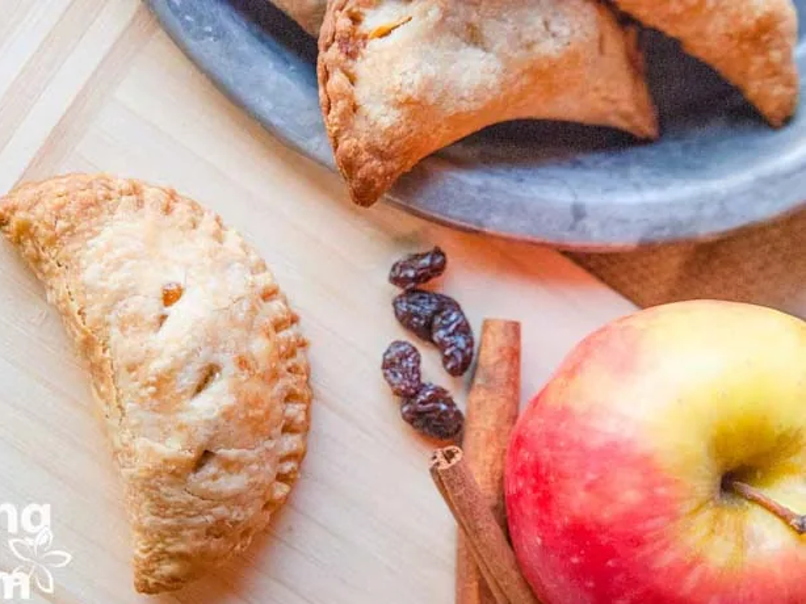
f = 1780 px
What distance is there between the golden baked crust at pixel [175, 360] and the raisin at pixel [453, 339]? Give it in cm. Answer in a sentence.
The distance of the golden baked crust at pixel [175, 360] from the raisin at pixel [453, 339] is about 7.3 cm.
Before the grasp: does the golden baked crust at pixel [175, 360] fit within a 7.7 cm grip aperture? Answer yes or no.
Yes.
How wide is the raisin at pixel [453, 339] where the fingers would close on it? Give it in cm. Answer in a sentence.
The raisin at pixel [453, 339] measures 1.0 cm across.
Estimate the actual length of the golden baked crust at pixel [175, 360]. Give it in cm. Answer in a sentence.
Along its longest axis, the golden baked crust at pixel [175, 360] measures 9.9 cm.
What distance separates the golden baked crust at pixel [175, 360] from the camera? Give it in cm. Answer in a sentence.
The depth of the golden baked crust at pixel [175, 360] is 43.5 cm.
